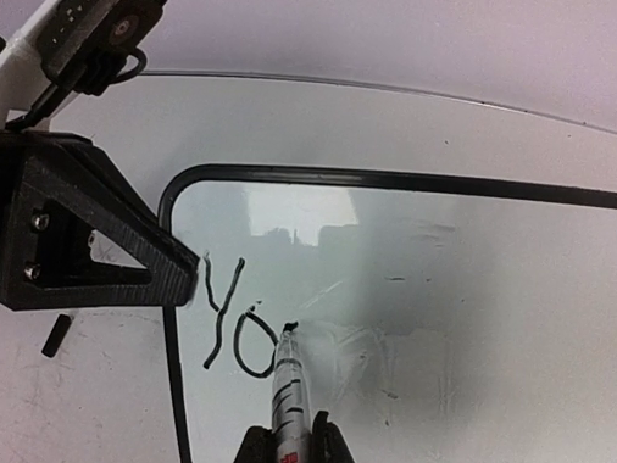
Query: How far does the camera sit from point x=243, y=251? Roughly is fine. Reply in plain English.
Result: From where the picture was taken, point x=243, y=251 is about 6 inches away.
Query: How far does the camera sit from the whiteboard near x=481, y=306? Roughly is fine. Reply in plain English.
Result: From where the picture was taken, the whiteboard near x=481, y=306 is about 5 inches away.
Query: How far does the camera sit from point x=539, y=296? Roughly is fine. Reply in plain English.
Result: From where the picture was taken, point x=539, y=296 is about 5 inches away.
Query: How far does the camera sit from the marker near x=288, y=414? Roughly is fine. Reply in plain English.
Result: From where the picture was taken, the marker near x=288, y=414 is about 4 inches away.
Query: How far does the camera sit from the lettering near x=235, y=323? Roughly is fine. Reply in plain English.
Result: From where the picture was taken, the lettering near x=235, y=323 is about 6 inches away.
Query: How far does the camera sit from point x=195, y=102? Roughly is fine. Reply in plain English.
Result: From where the picture was taken, point x=195, y=102 is about 23 inches away.
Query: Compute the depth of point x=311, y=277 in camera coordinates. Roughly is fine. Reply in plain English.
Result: Point x=311, y=277 is at a depth of 6 inches.
